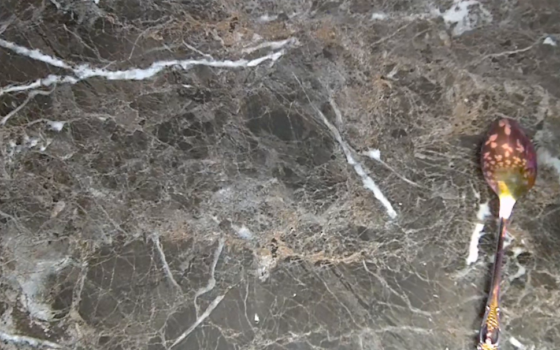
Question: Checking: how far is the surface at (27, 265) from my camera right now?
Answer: I'd say 10.9 inches.

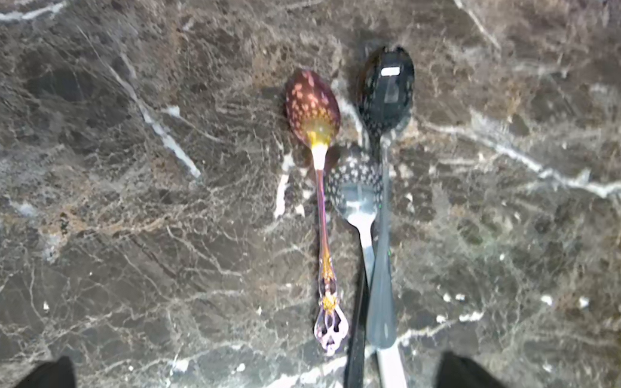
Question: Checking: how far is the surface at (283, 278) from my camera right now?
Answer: I'd say 10.0 inches.

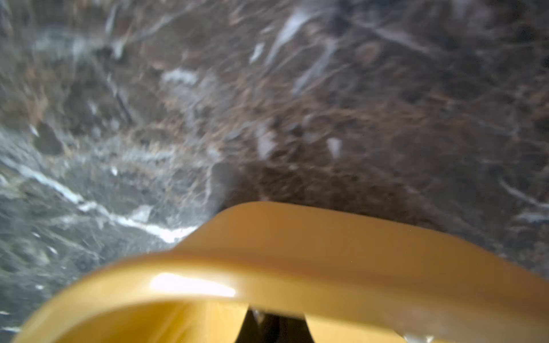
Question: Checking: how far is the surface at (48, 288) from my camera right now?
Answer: I'd say 4.7 inches.

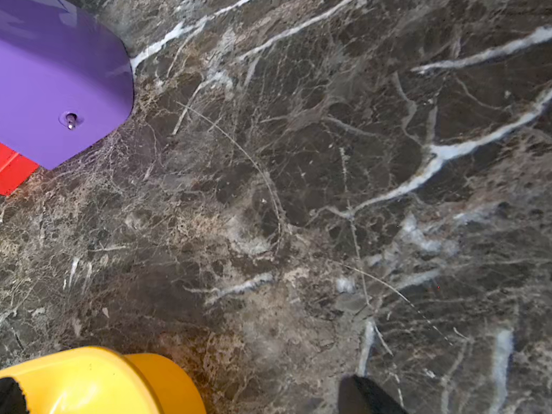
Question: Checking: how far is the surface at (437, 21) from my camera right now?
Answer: I'd say 9.0 inches.

